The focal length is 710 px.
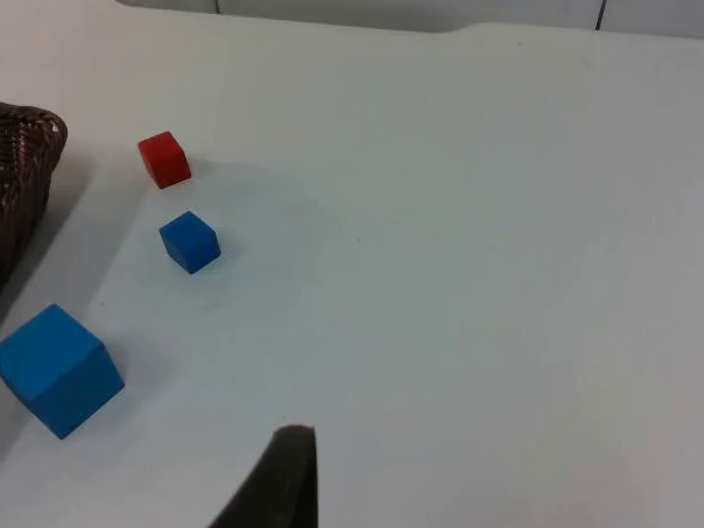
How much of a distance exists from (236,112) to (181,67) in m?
0.095

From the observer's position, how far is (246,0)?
77.9 cm

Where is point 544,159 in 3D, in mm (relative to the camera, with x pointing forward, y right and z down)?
(597, 160, -87)

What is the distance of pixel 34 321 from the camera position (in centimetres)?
43.0

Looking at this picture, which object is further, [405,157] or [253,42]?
[253,42]

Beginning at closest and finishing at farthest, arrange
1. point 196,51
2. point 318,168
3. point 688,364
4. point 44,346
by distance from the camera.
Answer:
1. point 44,346
2. point 688,364
3. point 318,168
4. point 196,51

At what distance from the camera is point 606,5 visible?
70.8 cm

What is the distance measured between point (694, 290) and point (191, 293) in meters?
0.351

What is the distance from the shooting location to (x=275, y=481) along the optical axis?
0.305 feet

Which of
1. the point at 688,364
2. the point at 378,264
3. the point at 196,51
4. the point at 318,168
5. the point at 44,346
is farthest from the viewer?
the point at 196,51

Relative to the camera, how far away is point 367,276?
514 mm

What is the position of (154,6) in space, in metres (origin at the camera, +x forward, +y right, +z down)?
(0.805, -0.220, -0.287)

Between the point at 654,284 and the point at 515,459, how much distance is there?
176 millimetres

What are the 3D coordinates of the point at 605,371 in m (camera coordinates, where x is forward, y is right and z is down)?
(0.456, 0.162, 0.069)

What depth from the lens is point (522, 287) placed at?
504 mm

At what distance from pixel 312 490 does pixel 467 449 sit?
337 mm

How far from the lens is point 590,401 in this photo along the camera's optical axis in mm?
441

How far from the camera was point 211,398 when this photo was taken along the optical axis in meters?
0.448

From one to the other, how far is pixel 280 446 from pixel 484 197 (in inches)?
19.02

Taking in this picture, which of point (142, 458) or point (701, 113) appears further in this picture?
point (701, 113)

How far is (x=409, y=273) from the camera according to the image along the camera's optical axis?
1.691 ft

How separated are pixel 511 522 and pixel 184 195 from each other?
35.1cm

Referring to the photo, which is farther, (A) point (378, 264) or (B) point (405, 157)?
(B) point (405, 157)
